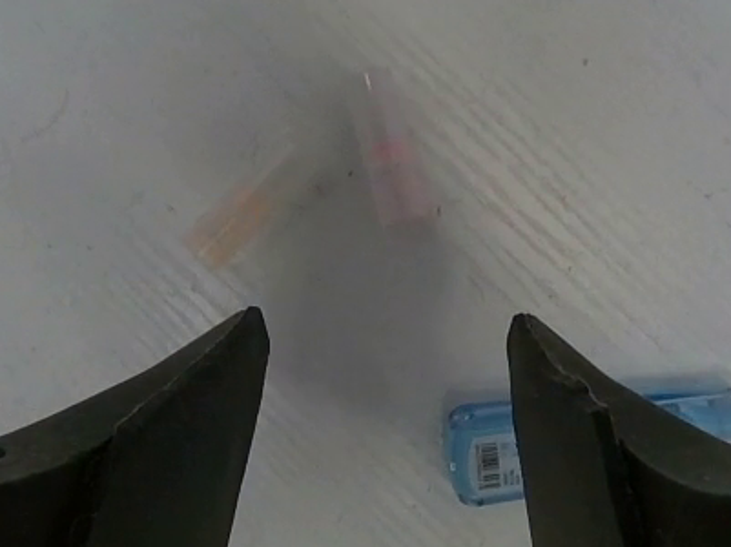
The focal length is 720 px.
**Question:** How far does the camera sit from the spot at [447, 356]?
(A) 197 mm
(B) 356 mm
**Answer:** A

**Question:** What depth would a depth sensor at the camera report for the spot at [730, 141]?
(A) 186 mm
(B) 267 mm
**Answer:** A

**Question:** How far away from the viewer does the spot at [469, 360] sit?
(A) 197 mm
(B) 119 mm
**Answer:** A

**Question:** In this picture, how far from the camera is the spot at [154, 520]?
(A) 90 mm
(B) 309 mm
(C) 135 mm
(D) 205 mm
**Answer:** A

